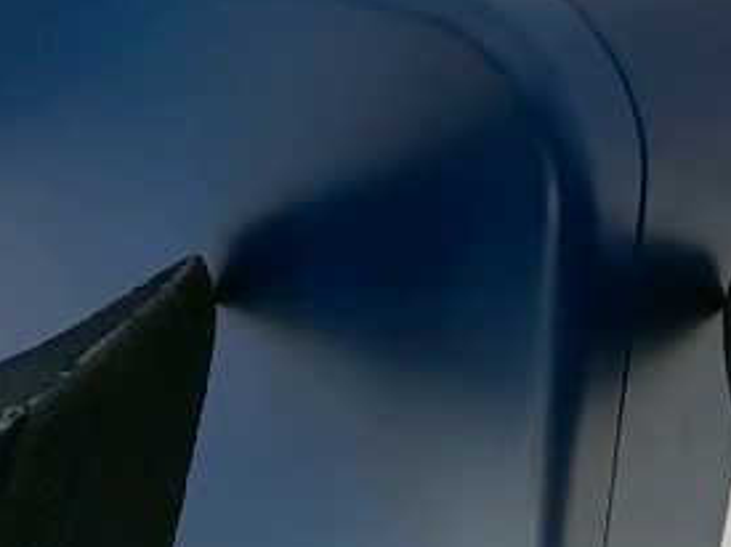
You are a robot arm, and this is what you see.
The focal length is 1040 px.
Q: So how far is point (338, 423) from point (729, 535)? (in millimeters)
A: 89 mm
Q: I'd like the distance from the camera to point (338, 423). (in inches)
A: The camera is 5.8 in from point (338, 423).
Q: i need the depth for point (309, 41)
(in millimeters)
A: It's roughly 125 mm from the lens.
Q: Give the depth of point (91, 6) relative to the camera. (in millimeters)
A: It's about 152 mm away.
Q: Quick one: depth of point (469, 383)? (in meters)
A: Maybe 0.129 m.
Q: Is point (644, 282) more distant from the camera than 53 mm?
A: yes
